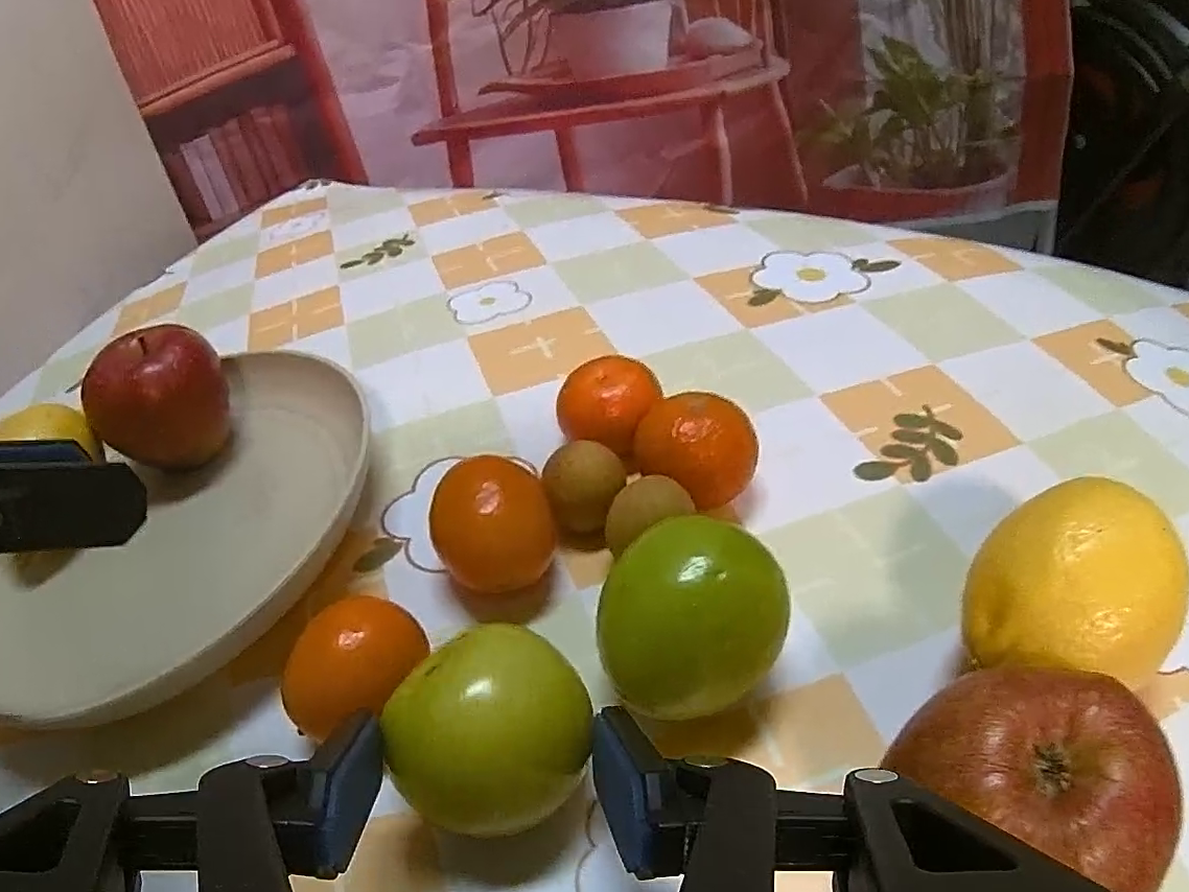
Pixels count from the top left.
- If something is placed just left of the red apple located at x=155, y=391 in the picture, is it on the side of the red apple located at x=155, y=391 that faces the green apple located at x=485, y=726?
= no
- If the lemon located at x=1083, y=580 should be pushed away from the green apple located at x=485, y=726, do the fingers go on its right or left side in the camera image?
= left
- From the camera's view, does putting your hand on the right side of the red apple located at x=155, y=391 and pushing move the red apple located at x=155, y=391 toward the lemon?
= no
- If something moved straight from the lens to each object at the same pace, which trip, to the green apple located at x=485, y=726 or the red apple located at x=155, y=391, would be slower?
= the red apple
